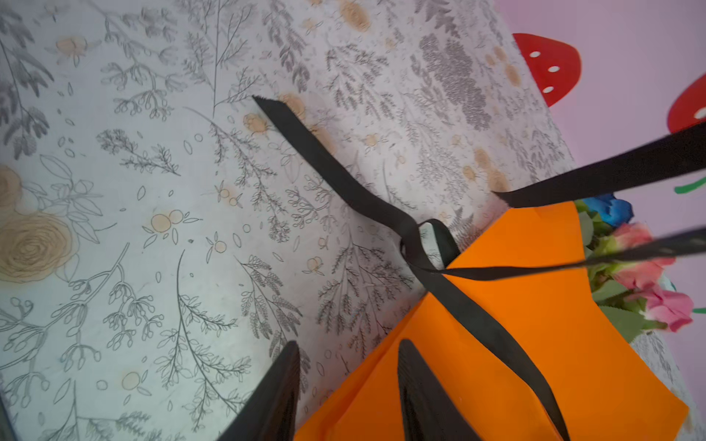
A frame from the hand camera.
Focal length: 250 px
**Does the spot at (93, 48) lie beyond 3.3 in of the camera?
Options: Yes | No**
Yes

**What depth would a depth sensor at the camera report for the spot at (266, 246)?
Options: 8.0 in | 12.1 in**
8.0 in

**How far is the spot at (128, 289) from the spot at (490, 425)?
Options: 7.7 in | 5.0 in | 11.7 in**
11.7 in

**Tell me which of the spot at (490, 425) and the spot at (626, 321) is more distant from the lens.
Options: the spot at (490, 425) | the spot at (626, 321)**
the spot at (626, 321)

